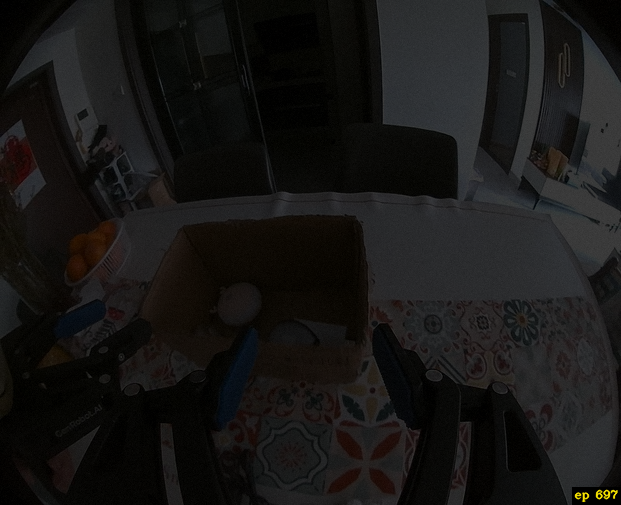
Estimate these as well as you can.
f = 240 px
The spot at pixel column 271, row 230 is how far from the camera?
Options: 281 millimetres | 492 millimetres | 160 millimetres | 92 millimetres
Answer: 281 millimetres
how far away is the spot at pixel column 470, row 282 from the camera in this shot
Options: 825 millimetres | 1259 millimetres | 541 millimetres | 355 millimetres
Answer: 355 millimetres
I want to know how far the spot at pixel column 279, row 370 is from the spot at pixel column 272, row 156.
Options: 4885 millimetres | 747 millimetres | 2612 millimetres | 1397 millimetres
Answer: 2612 millimetres
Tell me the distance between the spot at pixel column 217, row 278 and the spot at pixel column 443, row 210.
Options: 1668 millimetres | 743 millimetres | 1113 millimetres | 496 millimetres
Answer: 496 millimetres
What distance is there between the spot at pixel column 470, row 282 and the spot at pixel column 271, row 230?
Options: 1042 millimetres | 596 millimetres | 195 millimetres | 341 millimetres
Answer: 341 millimetres
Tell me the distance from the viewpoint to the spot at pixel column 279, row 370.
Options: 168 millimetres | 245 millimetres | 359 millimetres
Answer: 245 millimetres
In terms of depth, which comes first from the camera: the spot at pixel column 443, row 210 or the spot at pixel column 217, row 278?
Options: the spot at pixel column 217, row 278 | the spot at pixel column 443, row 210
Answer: the spot at pixel column 217, row 278
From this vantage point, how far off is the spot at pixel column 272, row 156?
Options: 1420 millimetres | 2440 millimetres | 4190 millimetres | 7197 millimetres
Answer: 2440 millimetres
